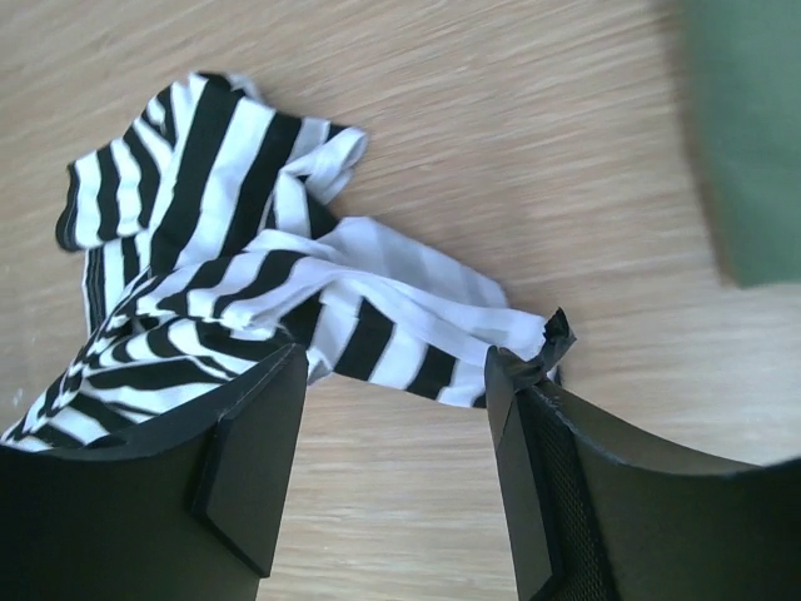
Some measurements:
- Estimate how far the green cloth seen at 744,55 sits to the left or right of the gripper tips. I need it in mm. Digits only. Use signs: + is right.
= 136
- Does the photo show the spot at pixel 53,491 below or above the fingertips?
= below
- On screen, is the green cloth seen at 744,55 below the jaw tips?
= no
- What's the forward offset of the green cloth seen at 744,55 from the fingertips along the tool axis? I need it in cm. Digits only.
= 11.4
